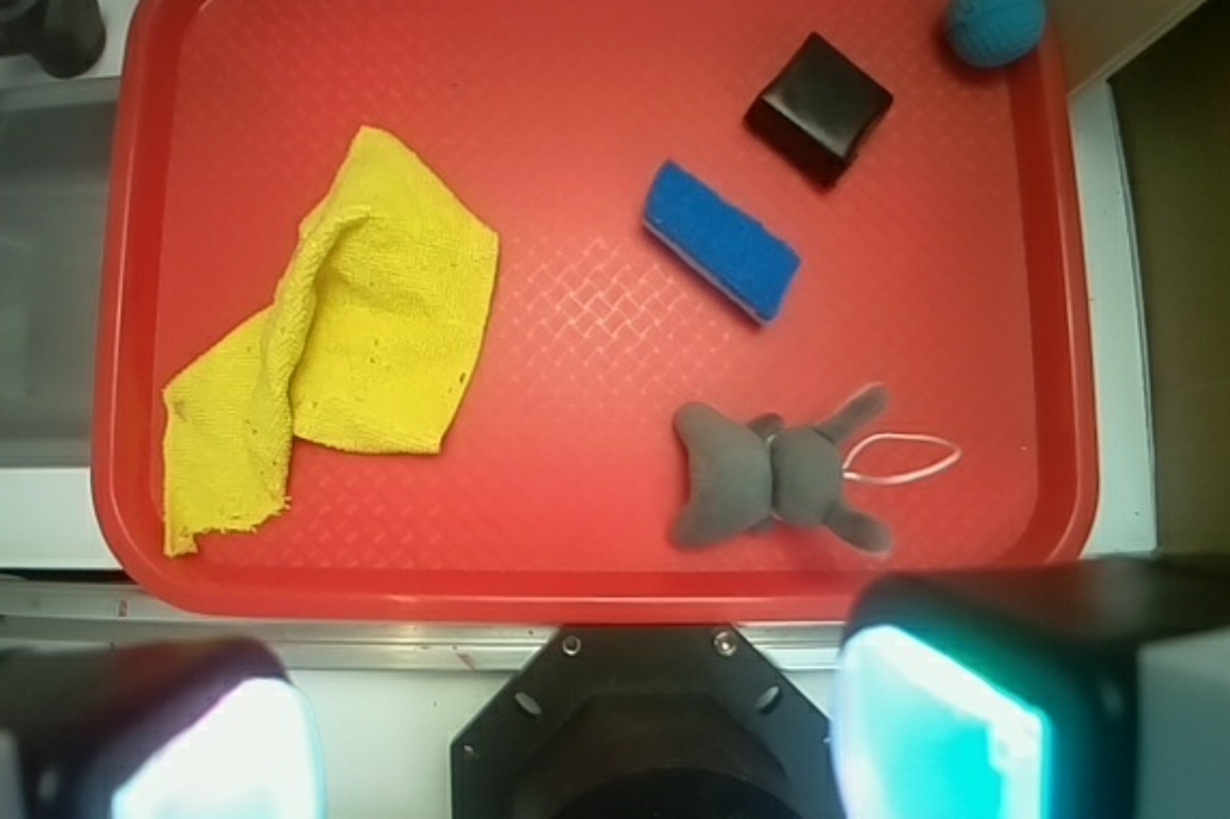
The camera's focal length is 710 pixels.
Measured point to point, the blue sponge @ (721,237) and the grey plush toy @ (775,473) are 96 mm apart.
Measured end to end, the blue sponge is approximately 69 mm.
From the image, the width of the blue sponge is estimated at 31 mm.
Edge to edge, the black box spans 44 mm.
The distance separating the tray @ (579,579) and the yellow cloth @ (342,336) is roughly 139 mm.
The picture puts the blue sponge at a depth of 282 mm.
